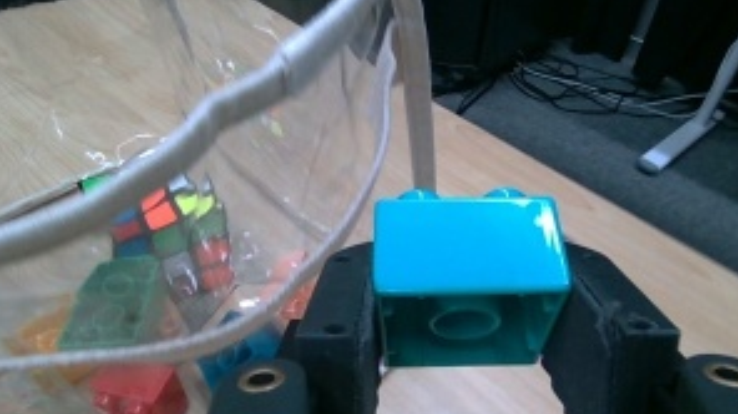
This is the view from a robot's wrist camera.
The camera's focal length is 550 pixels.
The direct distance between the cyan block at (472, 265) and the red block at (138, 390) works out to 21 cm.
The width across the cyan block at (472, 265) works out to 3 cm.
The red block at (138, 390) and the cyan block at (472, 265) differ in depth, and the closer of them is the cyan block.
